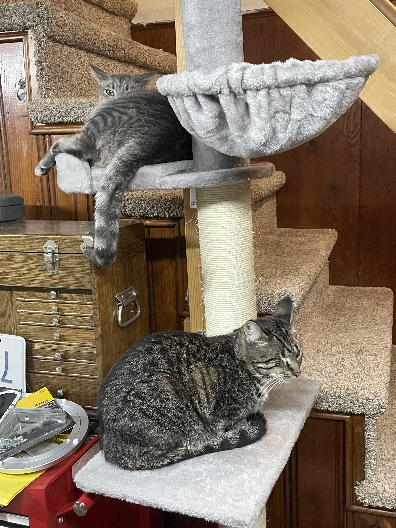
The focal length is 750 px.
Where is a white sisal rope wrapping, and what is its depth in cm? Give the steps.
Position in the image: (227, 256)
Edge pixels: (225, 186), (229, 331)
Size in pixels = sqrt((229 - 225)^2 + (331 - 186)^2) = 145 px
Physical size ≈ 25.7 cm
Distance = focal length * physical size / size in pixels = 750 * 25.7 / 145 = 132.9 cm
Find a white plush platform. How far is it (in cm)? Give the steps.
Position in the image: (154, 175)
Edge pixels: (57, 175), (271, 175)
Size in pixels = 271 - 57 = 214 px
Physical size ≈ 36.8 cm
Distance = focal length * physical size / size in pixels = 750 * 36.8 / 214 = 129.0 cm
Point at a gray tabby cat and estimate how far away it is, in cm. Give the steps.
Position in the image: (121, 146)
Edge pixels: (88, 256), (143, 74)
Size in pixels = sqrt((143 - 88)^2 + (256 - 74)^2) = 190 px
Physical size ≈ 34.8 cm
Distance = focal length * physical size / size in pixels = 750 * 34.8 / 190 = 137.4 cm
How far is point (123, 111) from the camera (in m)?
1.374
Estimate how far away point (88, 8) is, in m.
1.902
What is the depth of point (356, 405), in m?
1.429
